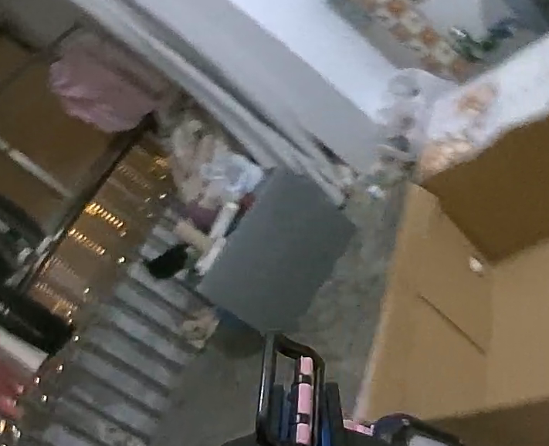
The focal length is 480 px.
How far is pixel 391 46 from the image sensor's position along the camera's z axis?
202.5 centimetres

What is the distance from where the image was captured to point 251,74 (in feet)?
6.163

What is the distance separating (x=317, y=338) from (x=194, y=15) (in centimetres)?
131.3

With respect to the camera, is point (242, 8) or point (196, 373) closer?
point (242, 8)

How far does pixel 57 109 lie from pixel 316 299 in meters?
1.980

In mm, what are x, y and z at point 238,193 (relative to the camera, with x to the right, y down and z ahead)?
(-136, -112, 1791)

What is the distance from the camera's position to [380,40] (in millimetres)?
2034

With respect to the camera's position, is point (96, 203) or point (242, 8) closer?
point (242, 8)

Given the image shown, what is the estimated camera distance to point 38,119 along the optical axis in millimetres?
2564

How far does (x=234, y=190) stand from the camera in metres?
1.809

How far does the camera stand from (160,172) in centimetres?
277.7

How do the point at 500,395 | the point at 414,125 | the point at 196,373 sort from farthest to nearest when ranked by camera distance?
the point at 196,373 → the point at 414,125 → the point at 500,395

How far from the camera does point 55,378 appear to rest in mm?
2103

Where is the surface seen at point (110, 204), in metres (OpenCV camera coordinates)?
(-0.925, -0.120, 2.594)

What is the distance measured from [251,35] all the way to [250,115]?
0.334m

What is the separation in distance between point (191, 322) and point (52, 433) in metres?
0.971

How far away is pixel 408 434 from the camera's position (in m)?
0.136

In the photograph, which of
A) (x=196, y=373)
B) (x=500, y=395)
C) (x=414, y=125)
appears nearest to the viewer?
(x=500, y=395)

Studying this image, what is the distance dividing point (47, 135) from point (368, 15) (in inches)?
73.50

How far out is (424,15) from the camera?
180.8 centimetres

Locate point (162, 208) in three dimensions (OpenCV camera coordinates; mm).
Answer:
(-643, -91, 2712)

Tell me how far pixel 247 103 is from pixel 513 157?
169.7 centimetres

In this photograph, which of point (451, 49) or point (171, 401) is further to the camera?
point (171, 401)
